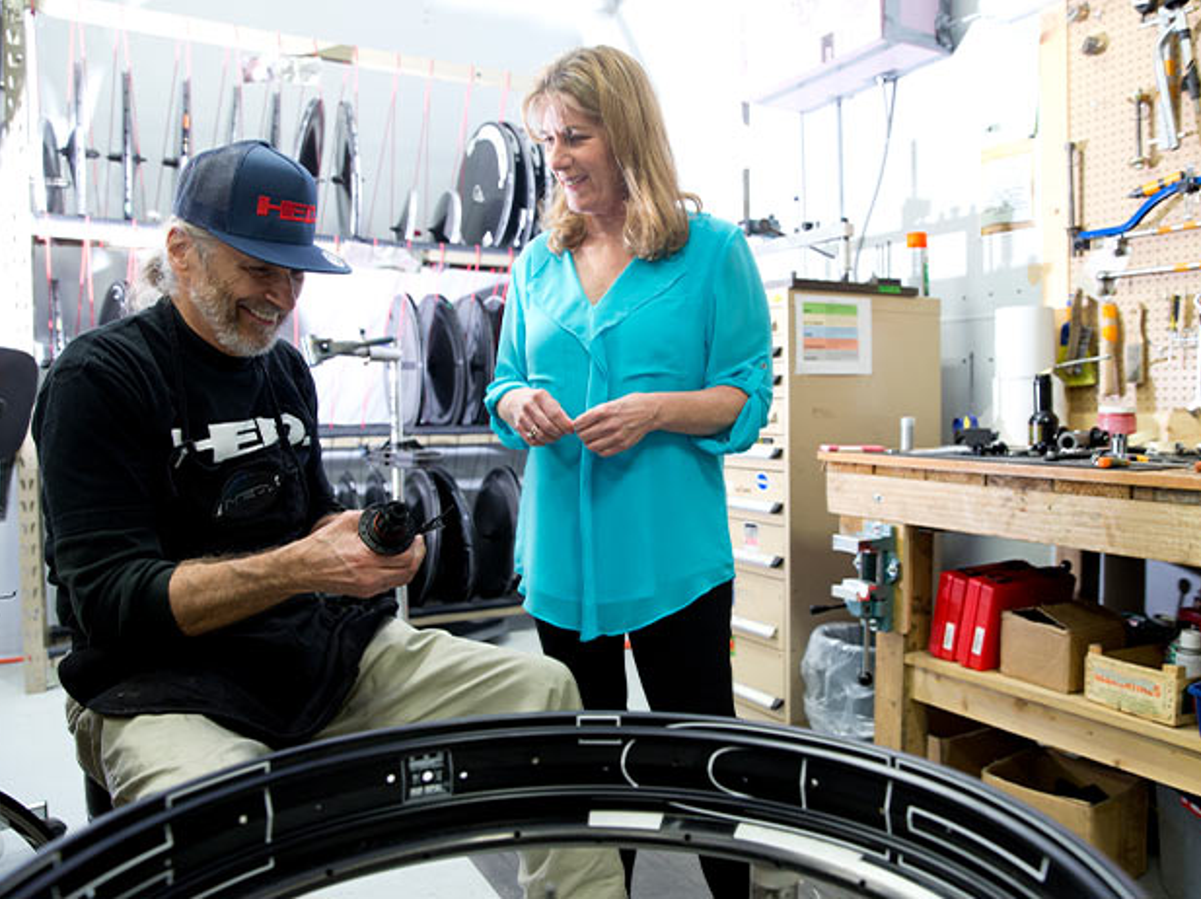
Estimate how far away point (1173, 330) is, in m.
2.195
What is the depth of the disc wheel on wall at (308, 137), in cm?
353.5
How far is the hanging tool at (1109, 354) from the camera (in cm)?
233.0
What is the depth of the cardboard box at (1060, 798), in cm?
188.7
